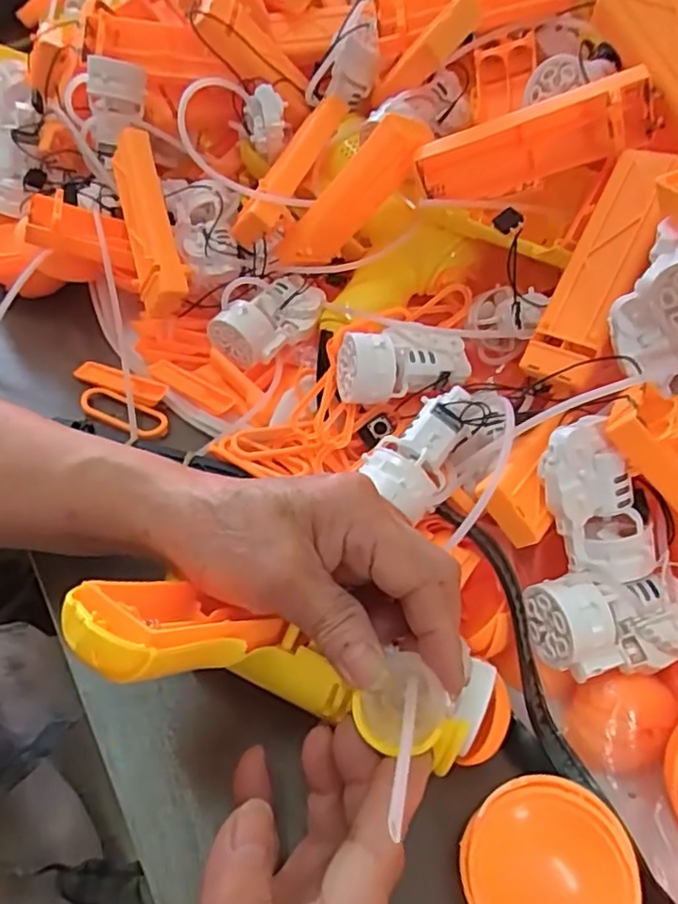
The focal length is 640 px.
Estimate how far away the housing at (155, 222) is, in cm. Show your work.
Edges: (128, 128), (168, 314)
Real size ≈ 11.3 cm
Apparent size = √((168 - 128)² + (314 - 128)²) = 190 px
Distance from the camera = focal length × real size / apparent size = 640 × 11.3 / 190 = 38.1 cm
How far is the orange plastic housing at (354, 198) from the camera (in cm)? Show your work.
Edges: (417, 120), (295, 264)
Real size ≈ 10.6 cm
Apparent size = √((417 - 295)² + (264 - 120)²) = 189 px
Distance from the camera = focal length × real size / apparent size = 640 × 10.6 / 189 = 35.9 cm
